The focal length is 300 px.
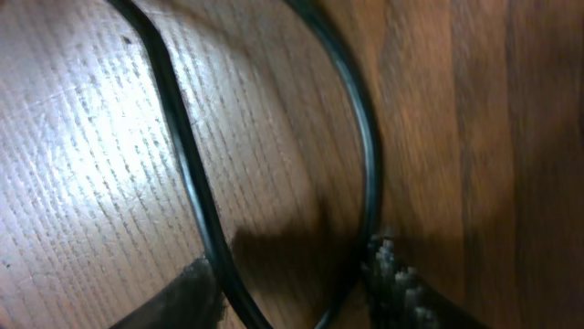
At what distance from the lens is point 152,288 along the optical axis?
0.360 feet

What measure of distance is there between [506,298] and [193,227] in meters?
0.109

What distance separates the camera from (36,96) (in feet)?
0.319

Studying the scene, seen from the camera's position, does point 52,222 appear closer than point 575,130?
No

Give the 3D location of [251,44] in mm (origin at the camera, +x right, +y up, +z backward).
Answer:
(-11, 35, -87)

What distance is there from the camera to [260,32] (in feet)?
0.284

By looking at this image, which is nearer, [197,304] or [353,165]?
[197,304]

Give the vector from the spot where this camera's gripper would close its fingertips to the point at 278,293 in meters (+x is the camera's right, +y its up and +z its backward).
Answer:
(-0.004, -0.012, -0.011)

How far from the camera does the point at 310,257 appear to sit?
3.99 inches

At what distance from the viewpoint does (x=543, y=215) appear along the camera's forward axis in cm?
9.1

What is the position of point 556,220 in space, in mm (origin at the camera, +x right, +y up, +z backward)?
(83, -18, -91)

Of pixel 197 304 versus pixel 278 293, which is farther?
pixel 278 293

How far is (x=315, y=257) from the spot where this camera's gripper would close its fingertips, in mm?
11

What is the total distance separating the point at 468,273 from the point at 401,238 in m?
0.025

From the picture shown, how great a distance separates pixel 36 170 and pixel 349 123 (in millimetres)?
109

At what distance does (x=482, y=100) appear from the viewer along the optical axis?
85mm

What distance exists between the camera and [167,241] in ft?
0.344

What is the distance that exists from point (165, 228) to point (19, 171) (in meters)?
0.056

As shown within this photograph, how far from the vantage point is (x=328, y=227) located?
0.098 m

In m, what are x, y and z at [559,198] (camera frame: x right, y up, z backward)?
(0.083, -0.011, -0.089)

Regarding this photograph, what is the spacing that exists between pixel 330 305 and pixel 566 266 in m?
0.077

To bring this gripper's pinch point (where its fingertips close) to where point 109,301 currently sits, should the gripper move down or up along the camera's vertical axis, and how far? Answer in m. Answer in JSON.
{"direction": "down", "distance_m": 0.018}

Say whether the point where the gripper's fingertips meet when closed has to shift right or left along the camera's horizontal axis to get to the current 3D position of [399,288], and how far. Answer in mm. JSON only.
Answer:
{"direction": "right", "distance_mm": 25}

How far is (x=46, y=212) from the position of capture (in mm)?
107
